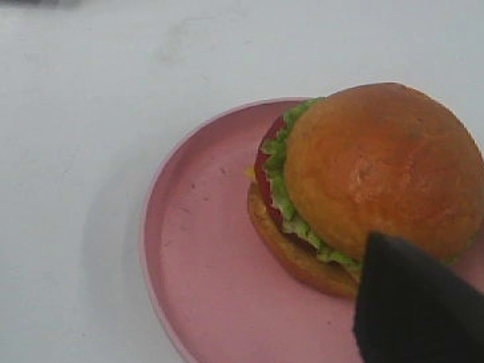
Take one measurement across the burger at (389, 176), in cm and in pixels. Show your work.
Physical size ~ 12.3 cm
Edges: (254, 225), (476, 145)
Size in the image = sqrt((476 - 254)**2 + (225 - 145)**2) = 236 px
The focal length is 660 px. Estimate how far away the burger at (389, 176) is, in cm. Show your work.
Depth = focal length * physical size / size in the image = 660 * 12.3 / 236 = 34.4 cm
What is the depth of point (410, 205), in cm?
31.3
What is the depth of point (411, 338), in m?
0.10
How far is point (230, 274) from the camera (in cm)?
37.9
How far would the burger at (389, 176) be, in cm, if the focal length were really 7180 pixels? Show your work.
Depth = focal length * physical size / size in the image = 7180 * 12.3 / 236 = 374.2 cm
